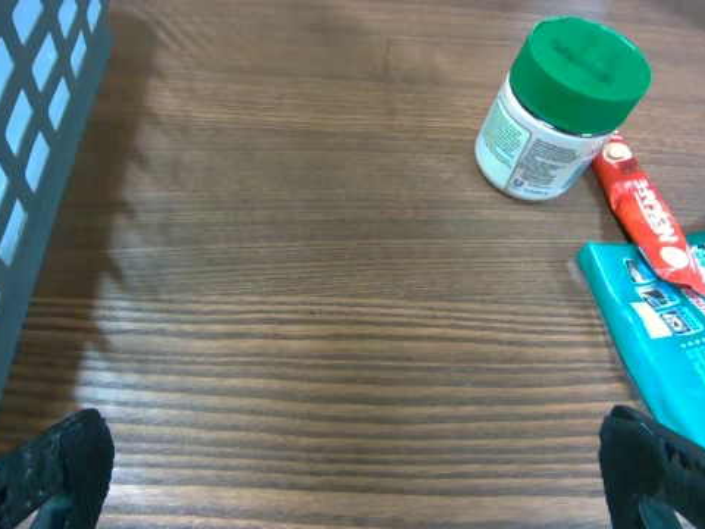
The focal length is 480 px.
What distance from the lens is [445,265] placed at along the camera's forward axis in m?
0.27

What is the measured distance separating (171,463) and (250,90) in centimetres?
22.9

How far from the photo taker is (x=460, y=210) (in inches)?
11.27

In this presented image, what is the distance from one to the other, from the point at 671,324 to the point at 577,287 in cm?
4.9

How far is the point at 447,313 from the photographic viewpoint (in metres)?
0.25

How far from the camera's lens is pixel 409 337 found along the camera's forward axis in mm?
242

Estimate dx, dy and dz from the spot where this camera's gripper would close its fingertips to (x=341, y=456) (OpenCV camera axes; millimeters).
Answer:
(-5, 51, 115)

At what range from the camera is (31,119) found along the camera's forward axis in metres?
0.21

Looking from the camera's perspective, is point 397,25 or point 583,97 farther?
point 397,25

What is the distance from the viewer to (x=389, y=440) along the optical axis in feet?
0.71

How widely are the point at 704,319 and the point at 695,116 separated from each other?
20.0 centimetres

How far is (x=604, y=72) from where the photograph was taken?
0.23 metres

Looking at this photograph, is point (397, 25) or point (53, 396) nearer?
point (53, 396)

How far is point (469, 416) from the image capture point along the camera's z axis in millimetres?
225

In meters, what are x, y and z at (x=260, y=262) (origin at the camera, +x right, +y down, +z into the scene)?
(-0.048, -0.001, 0.253)

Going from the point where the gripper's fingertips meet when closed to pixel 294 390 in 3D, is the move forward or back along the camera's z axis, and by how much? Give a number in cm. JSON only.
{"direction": "forward", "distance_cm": 12.7}

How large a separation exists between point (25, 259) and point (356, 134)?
194 mm

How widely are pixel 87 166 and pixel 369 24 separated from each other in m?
0.23

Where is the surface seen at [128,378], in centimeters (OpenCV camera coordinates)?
(-10.1, 5.1, 21.5)

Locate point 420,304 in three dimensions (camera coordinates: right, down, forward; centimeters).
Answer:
(3.6, 2.1, 25.2)

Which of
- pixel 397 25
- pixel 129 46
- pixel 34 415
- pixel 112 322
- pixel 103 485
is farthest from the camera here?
pixel 397 25

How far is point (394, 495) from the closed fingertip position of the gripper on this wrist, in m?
0.13

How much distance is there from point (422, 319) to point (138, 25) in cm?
28.3

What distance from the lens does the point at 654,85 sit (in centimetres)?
37.4

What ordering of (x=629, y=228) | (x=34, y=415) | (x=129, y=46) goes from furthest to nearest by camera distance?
(x=129, y=46), (x=629, y=228), (x=34, y=415)

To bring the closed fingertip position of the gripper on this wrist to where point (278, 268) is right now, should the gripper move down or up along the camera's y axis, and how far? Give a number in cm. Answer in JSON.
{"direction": "up", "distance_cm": 3.2}

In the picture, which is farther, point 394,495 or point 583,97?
point 583,97
